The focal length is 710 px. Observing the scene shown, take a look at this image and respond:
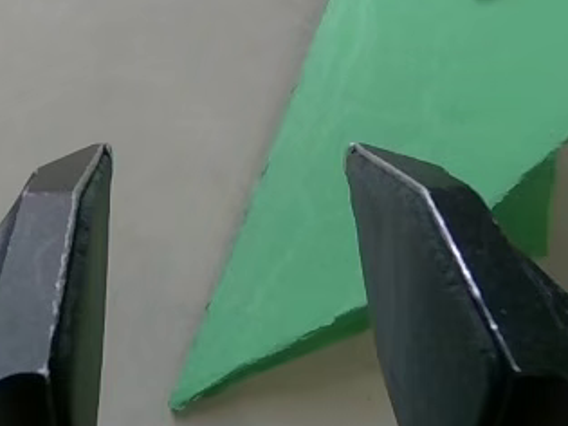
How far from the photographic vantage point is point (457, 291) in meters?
0.071

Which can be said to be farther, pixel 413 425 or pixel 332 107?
pixel 332 107

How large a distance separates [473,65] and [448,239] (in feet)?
0.330

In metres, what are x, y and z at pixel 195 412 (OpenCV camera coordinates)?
(-0.018, 0.039, 0.143)

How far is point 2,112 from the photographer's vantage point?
0.165m

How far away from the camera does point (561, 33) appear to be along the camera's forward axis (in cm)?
15.3

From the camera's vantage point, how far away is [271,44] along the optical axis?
19.9 cm

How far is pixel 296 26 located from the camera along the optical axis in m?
0.205

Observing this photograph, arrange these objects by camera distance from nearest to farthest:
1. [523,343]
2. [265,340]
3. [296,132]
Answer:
[523,343]
[265,340]
[296,132]

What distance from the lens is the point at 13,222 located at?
7.1 centimetres

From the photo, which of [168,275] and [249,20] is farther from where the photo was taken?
[249,20]

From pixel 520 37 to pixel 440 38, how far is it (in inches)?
0.85

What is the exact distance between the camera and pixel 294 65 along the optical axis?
197mm

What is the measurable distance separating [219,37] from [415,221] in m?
0.130

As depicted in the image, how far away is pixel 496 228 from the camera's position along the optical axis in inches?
3.01

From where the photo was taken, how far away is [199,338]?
15.0 cm

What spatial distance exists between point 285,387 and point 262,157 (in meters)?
0.056

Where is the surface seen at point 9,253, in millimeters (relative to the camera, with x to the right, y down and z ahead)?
(-27, 4, 67)

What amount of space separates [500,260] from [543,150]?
0.074 meters

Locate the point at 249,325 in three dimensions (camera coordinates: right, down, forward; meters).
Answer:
(-0.008, 0.023, 0.153)

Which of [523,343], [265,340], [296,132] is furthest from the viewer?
[296,132]

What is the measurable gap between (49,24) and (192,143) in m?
0.053

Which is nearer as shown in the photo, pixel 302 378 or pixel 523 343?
pixel 523 343
